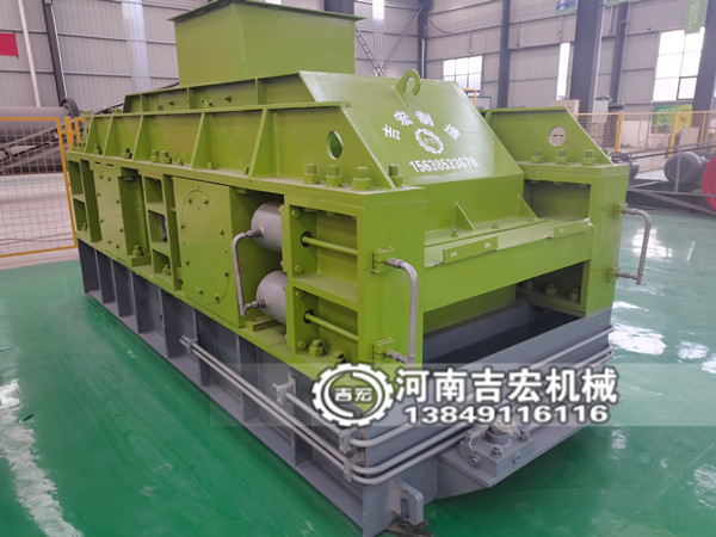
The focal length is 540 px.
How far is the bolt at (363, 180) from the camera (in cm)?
186.6
